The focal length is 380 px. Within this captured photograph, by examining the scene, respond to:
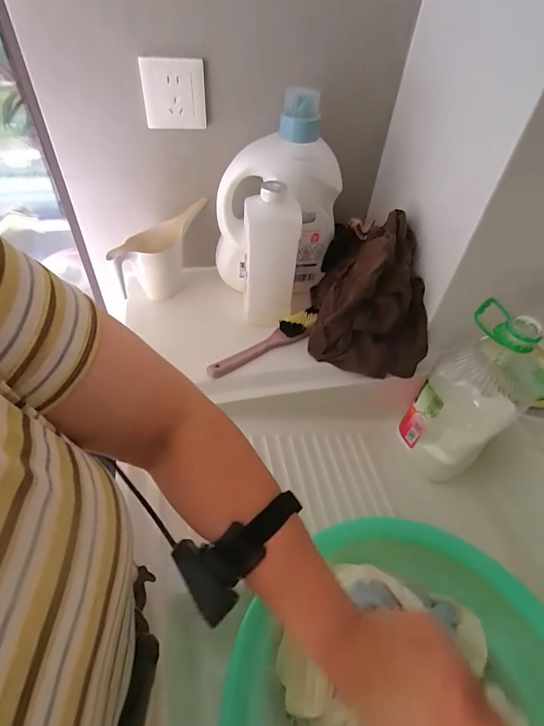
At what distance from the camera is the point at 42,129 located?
21.59 inches

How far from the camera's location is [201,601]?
33.2 centimetres

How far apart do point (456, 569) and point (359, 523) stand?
112 mm

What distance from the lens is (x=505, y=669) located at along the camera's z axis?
0.41 m

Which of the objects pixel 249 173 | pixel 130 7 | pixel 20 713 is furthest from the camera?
pixel 249 173

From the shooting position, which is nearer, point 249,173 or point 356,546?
point 356,546

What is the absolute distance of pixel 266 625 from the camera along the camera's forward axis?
17.34 inches

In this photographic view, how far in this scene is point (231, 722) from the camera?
379mm

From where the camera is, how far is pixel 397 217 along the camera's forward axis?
0.57 metres

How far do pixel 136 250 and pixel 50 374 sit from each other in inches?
16.13

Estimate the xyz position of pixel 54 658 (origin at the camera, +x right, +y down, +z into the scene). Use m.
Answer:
(-0.101, 0.137, 0.184)

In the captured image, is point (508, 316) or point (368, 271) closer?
point (508, 316)

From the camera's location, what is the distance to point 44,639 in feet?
0.60

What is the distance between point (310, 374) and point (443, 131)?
45.7cm

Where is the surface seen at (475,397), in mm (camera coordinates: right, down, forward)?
(270, 44, 513)

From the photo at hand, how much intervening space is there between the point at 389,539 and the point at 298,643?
0.19 m

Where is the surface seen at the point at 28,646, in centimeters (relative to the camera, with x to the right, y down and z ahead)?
(-10.8, 12.5, 17.6)

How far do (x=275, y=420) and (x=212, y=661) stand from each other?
295 mm

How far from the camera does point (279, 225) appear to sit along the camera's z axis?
1.757 feet

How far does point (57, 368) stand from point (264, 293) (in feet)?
1.41

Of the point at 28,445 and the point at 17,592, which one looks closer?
the point at 17,592

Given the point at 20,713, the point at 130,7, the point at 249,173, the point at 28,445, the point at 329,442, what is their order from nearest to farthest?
1. the point at 20,713
2. the point at 28,445
3. the point at 130,7
4. the point at 249,173
5. the point at 329,442

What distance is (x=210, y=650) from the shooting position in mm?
431
